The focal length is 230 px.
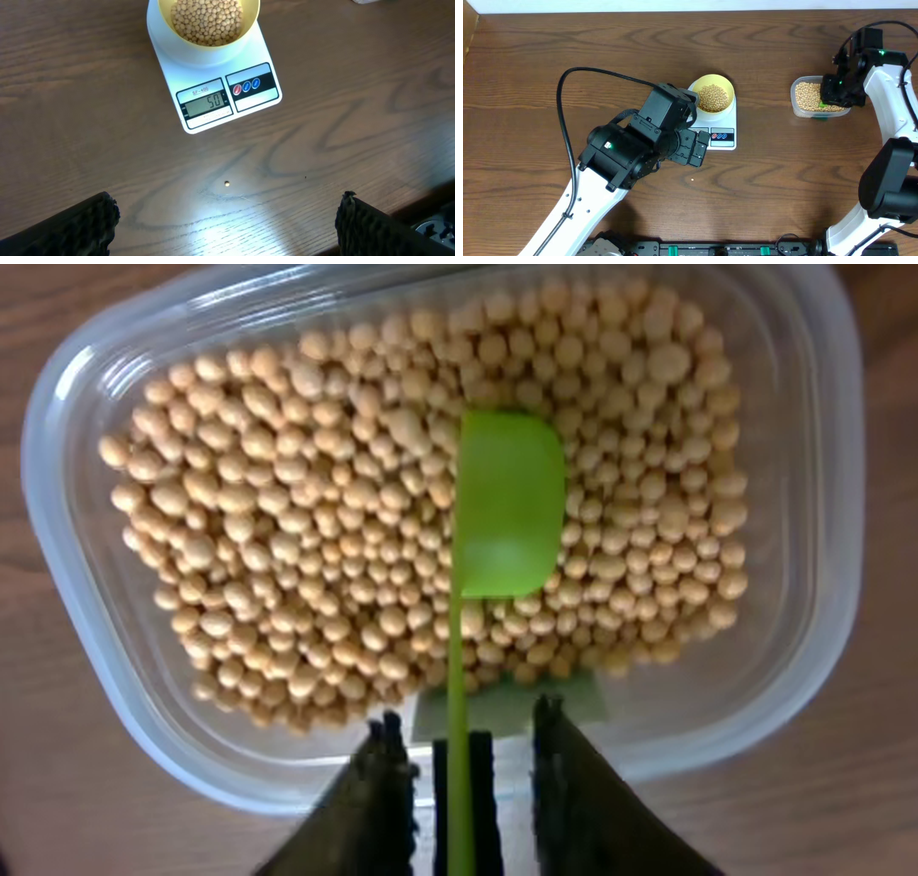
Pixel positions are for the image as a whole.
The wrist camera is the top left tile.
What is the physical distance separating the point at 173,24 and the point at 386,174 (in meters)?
0.398

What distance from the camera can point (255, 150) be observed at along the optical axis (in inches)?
13.82

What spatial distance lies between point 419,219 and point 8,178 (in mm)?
611

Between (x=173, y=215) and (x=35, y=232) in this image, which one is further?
(x=173, y=215)

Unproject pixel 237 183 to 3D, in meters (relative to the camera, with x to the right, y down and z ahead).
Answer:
(0.011, 0.083, 0.346)

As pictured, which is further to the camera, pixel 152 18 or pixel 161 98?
pixel 161 98

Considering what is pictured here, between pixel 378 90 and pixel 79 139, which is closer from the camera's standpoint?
pixel 79 139

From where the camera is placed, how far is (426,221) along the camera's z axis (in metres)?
0.362

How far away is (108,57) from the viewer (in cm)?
33.0

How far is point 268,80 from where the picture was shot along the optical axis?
0.338 m

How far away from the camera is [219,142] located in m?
0.345

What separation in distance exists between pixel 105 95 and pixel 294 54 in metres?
0.290

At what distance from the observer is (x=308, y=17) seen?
1.216 feet

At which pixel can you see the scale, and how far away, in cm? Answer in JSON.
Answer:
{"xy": [170, 71], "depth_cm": 31.6}

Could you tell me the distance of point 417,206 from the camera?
0.380 meters

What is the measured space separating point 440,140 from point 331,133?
7.89 inches

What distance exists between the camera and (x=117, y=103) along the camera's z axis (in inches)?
12.97

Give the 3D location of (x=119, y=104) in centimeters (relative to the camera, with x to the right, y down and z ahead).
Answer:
(-15.8, -3.4, 33.0)
